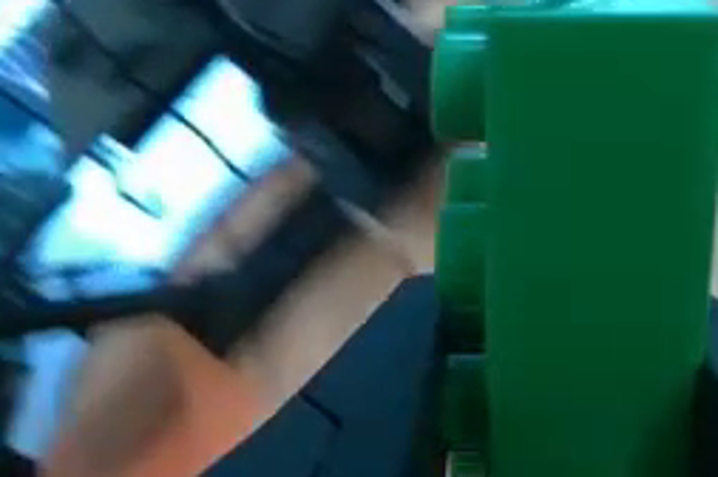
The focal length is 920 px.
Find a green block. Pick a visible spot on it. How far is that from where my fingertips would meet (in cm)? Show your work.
Where the fingertips would meet: at (540, 311), depth: about 10.9 cm
Green block: at (583, 296), depth: about 8.0 cm
Ahead = object depth - fingertip depth = 8.0 - 10.9 = -2.9 cm
Right of the fingertips: about 0.1 cm
Down from the fingertips: about -0.6 cm
Total distance = sqrt(ahead^2 + right^2 + down^2) = sqrt((-2.9)^2 + 0.1^2 + (-0.6)^2) = 3.0 cm
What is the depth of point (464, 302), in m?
0.092
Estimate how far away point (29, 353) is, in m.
0.661
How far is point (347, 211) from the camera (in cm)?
63.3
